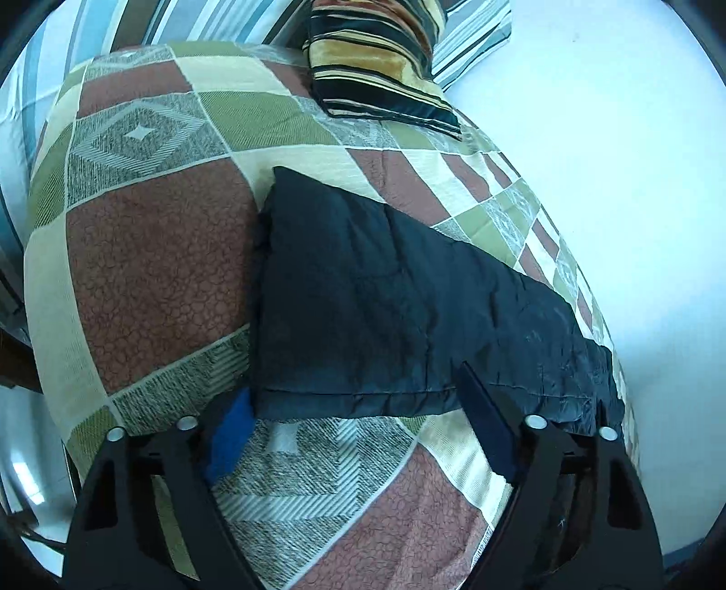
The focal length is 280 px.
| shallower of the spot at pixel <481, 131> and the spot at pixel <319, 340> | The spot at pixel <319, 340> |
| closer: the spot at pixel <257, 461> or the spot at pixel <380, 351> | The spot at pixel <257, 461> |
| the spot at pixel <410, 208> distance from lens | 9.6 in |
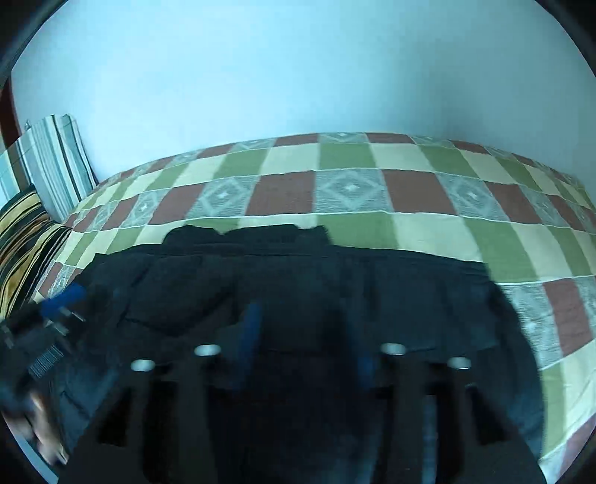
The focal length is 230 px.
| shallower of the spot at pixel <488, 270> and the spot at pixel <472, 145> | The spot at pixel <488, 270> |
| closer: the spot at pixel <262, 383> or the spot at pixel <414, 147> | The spot at pixel <262, 383> |
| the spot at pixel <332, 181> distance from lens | 12.7 in |
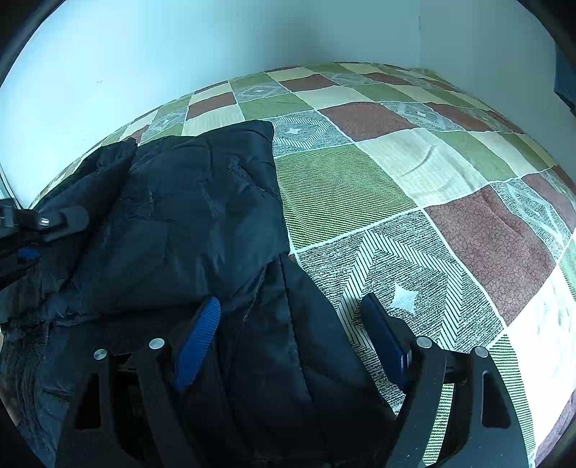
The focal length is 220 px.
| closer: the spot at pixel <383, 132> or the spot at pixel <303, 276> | The spot at pixel <303, 276> |
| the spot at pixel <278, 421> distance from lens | 2.7 in |
